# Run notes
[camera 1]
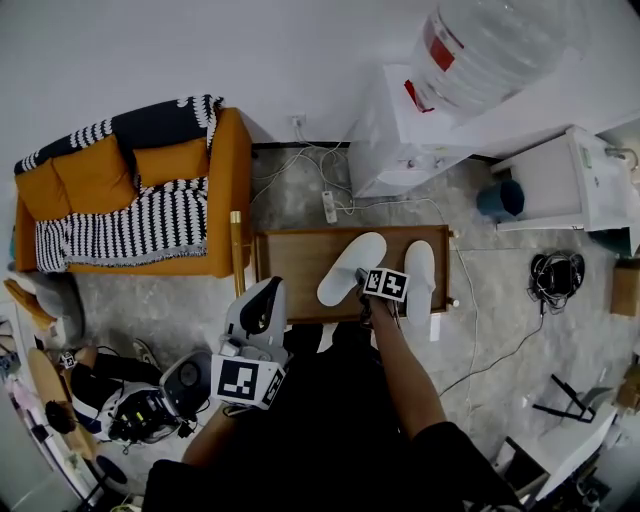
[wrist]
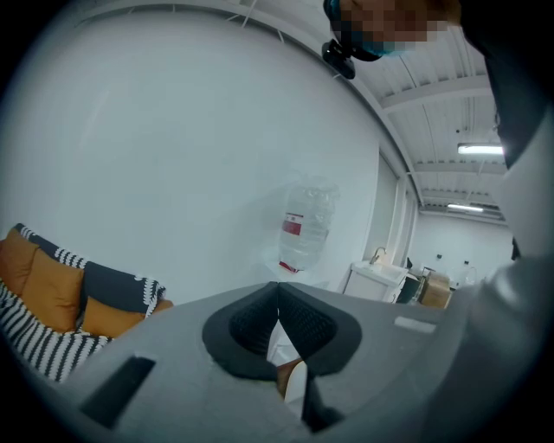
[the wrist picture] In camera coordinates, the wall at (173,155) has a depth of 510 millimeters.
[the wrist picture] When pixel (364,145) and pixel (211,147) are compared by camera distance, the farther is pixel (364,145).
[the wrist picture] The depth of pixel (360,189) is 1216 millimeters.
